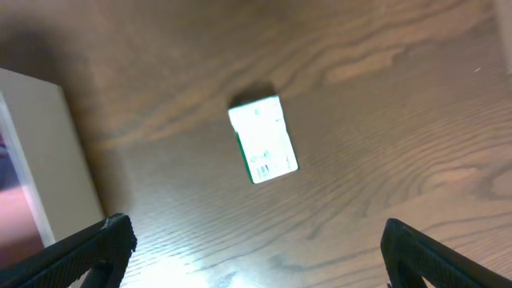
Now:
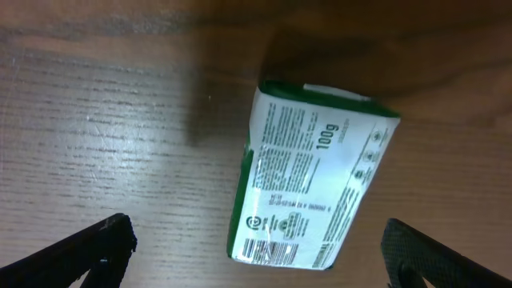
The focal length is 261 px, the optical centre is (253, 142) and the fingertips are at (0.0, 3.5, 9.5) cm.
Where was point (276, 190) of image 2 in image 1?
[253, 141]
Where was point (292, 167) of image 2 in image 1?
[252, 128]
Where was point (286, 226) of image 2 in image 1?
[266, 155]
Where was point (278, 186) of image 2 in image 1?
[252, 139]
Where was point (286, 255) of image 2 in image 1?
[275, 169]
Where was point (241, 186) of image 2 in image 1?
[240, 147]
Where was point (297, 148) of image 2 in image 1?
[250, 121]
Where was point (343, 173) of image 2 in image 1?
[271, 122]
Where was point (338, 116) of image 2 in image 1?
[256, 104]
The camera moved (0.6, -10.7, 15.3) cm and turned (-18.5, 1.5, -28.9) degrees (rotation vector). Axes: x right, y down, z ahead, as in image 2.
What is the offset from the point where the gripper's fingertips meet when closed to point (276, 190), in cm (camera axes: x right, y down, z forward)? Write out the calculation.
Match in image 1: (253, 141)
Lens distortion: small
With the camera's turn undone = (253, 141) rotated by (18.5, -1.5, 28.9) degrees = (268, 56)
Shift in y = 56 − 190 = -134 px
Pixels from centre = 56 − 142 = -86 px
Depth = (focal length × move down − pixels from centre × move ahead) / shift = (261 × (-10.7) − (-86) × 15.3) / (-134) = (-2792.7 − (-1315.8)) / (-134) = -1476.9 / (-134) = 11.0 cm
Right of the camera = (x − centre x) × depth / focal length = (276 − 253) × 11.0 / 261 = 1.0 cm
Down from the camera = (y − centre y) × depth / focal length = (190 − 142) × 11.0 / 261 = 2.0 cm
Offset = (right, down, depth) − fingertips = (1.0, 2.0, 11.0) − (0.0, 3.5, 9.5) = (1.0, -1.5, 1.5) cm
Would the fingertips close on that exact spot? no
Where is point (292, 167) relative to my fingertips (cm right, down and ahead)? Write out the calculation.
Match in image 1: (252, 128)
Lens distortion: small
With the camera's turn undone = (252, 128) rotated by (18.5, -1.5, 28.9) degrees = (274, 42)
Shift in y = 42 − 167 = -125 px
Pixels from centre = 42 − 142 = -100 px
Depth = (focal length × move down − pixels from centre × move ahead) / shift = (261 × (-10.7) − (-100) × 15.3) / (-125) = (-2792.7 − (-1530)) / (-125) = -1262.7 / (-125) = 10.1 cm
Right of the camera = (x − centre x) × depth / focal length = (292 − 253) × 10.1 / 261 = 1.5 cm
Down from the camera = (y − centre y) × depth / focal length = (167 − 142) × 10.1 / 261 = 1.0 cm
Offset = (right, down, depth) − fingertips = (1.5, 1.0, 10.1) − (0.0, 3.5, 9.5) = (1.5, -2.5, 0.6) cm
Would the fingertips close on that exact spot? no
